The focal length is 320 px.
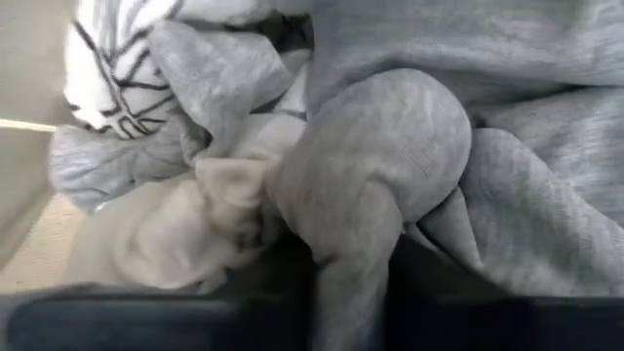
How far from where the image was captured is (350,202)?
0.240ft

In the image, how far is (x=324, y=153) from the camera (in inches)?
3.16

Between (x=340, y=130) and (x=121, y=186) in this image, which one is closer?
(x=340, y=130)

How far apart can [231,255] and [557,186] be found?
98 mm

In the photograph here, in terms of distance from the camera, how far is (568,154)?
9.6 cm

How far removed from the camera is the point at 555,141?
9.8 cm

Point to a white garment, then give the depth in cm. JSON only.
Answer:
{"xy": [185, 224], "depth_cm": 9.6}

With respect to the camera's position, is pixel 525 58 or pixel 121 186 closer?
pixel 525 58

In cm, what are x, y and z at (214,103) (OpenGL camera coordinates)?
(-3.3, 2.5, -10.5)

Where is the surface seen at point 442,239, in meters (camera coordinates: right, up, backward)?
(0.039, -0.018, -0.096)

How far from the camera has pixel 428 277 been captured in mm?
65

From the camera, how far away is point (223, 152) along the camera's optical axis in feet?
0.347

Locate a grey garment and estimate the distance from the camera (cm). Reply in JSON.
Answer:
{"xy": [391, 155], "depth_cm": 7.8}

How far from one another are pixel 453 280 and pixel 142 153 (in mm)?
118

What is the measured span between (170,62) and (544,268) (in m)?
0.131

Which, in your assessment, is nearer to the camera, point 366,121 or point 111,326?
point 111,326

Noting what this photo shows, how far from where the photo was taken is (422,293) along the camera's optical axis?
64mm

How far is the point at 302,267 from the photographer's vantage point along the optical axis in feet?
0.231

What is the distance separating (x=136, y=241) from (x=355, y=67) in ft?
0.288
